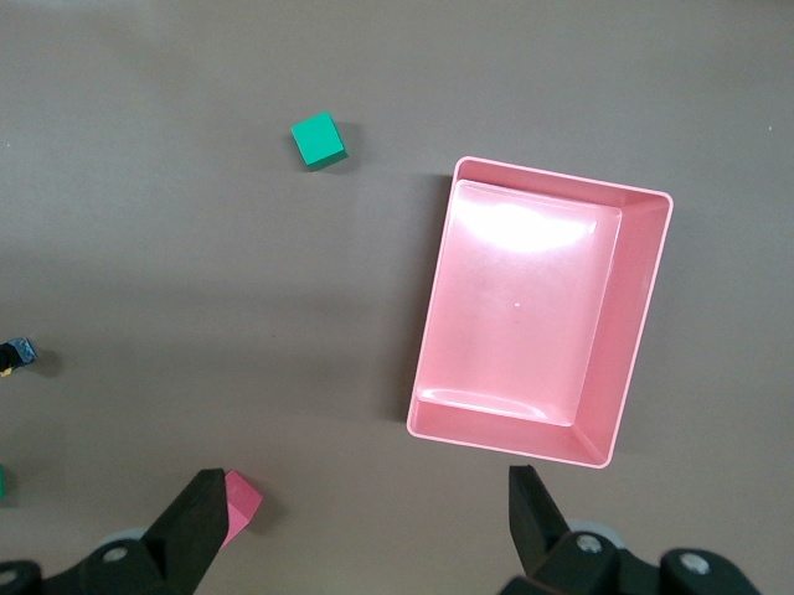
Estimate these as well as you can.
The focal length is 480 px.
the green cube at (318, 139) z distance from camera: 22.1 inches
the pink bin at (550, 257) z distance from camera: 24.5 inches
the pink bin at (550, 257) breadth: 10.0 inches
